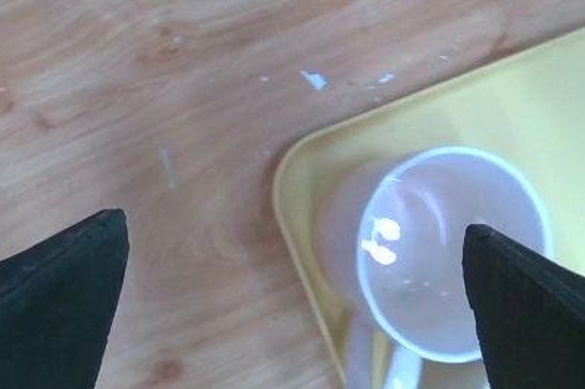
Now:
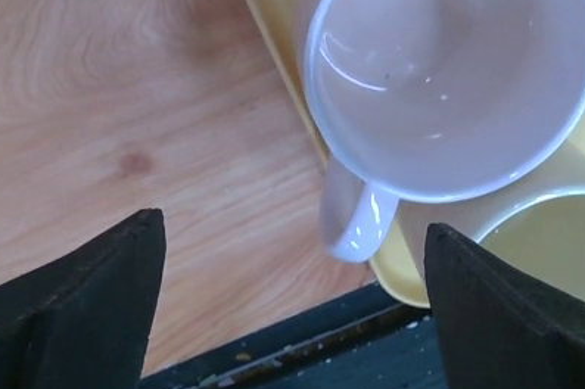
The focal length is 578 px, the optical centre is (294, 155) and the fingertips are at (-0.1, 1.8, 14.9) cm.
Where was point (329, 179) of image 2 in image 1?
[348, 372]
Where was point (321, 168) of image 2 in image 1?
[332, 373]
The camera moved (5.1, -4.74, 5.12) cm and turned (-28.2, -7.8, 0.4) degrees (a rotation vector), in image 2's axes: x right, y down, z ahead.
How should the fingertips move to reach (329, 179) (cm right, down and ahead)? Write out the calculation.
Match in image 1: (348, 372)
Lens distortion: small
With the camera's turn undone = (348, 372) rotated by (28.2, 7.8, -0.4) degrees = (426, 78)
Disparity in y = 78 - 179 = -101 px
Pixels from centre = 78 - 155 = -77 px
Depth = (focal length * move down - pixels from centre * move ahead) / disparity = (578 * (-4.74) - (-77) * 5.12) / (-101) = (-2739.72 - (-394.24)) / (-101) = -2345.48 / (-101) = 23.2 cm
Right of the camera = (x - centre x) * depth / focal length = (329 - 294) * 23.2 / 578 = 1.4 cm
Down from the camera = (y - centre y) * depth / focal length = (179 - 155) * 23.2 / 578 = 1.0 cm
Offset = (right, down, depth) - fingertips = (1.4, 1.0, 23.2) - (-0.1, 1.8, 14.9) = (1.5, -0.8, 8.3) cm
If I closed now, would that point be between the fingertips? no
